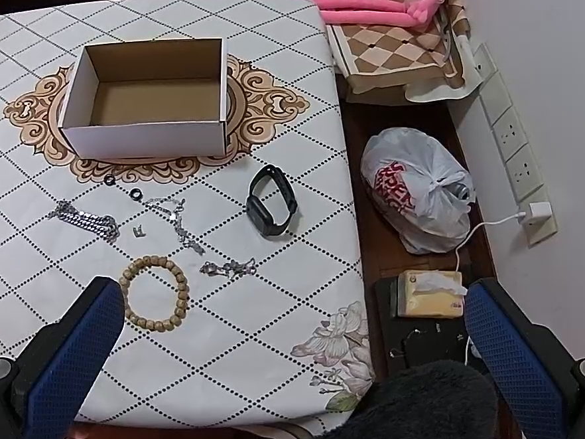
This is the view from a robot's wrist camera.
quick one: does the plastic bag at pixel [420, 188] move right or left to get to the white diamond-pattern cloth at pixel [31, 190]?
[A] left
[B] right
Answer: A
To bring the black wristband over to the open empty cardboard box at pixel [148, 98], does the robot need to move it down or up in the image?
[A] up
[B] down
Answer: A
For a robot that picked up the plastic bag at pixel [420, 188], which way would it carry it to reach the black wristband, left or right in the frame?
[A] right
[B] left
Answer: B
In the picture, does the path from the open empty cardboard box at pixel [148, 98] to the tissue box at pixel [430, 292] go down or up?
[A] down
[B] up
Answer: A
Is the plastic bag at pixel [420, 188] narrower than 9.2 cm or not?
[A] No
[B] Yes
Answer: A
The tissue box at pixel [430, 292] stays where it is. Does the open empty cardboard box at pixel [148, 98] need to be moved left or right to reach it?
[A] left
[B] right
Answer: B
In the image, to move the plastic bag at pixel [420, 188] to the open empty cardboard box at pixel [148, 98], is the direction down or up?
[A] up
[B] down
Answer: A
